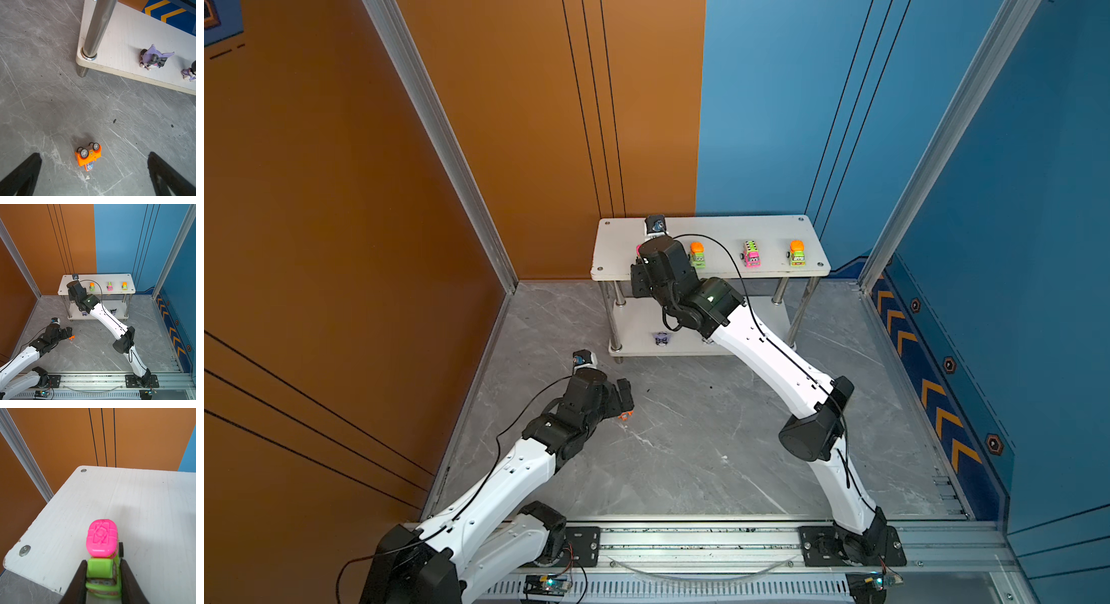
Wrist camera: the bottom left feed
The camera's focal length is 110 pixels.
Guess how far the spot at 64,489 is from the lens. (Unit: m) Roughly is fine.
roughly 0.19 m

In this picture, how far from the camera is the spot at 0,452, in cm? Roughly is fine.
roughly 44 cm

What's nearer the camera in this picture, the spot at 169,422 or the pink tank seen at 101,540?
the pink tank seen at 101,540

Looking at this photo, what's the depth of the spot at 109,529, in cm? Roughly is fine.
roughly 9 cm

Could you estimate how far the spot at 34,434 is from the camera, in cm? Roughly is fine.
roughly 43 cm

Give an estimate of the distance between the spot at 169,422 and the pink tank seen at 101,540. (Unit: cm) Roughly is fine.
roughly 34 cm

